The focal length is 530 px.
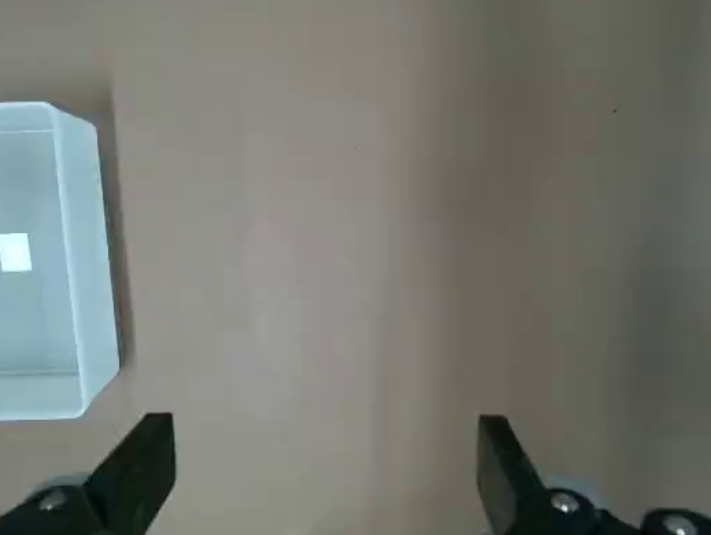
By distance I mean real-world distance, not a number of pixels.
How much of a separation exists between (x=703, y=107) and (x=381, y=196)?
1.250ft

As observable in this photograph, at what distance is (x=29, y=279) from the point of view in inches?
24.98

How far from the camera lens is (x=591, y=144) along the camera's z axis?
60.3 cm

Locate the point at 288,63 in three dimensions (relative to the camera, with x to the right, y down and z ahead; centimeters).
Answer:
(-7.6, -23.0, 59.2)

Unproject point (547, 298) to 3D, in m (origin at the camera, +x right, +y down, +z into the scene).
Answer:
(0.228, 0.036, 0.633)

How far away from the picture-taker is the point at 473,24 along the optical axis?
1.914ft

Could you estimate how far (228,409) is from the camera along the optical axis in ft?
2.165

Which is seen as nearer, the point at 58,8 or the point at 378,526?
the point at 58,8

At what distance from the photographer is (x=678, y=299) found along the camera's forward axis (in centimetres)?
63.0

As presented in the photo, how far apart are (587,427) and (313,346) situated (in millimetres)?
353

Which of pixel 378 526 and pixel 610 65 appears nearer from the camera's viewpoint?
pixel 610 65

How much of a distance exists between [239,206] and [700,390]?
601 mm

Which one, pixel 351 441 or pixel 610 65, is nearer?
pixel 610 65

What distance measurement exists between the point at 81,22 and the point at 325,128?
299 mm

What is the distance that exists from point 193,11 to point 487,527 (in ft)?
2.347

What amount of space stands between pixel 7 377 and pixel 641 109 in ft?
2.672

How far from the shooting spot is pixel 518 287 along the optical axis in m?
0.631

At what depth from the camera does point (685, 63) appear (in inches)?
23.13

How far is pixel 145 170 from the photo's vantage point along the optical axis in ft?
2.012

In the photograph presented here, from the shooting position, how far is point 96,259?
23.43 inches

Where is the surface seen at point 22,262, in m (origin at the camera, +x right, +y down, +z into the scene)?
(-0.397, -0.006, 0.631)
